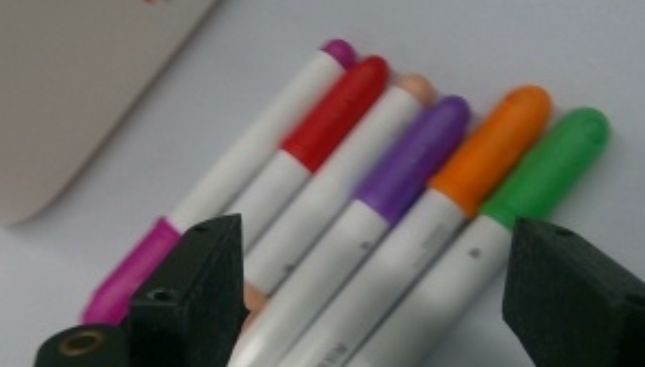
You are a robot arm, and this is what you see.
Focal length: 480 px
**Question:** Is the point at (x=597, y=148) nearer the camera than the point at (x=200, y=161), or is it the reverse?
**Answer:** The point at (x=597, y=148)

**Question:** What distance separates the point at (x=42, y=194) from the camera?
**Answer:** 18.4 cm

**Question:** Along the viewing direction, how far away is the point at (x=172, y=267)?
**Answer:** 7.8 cm

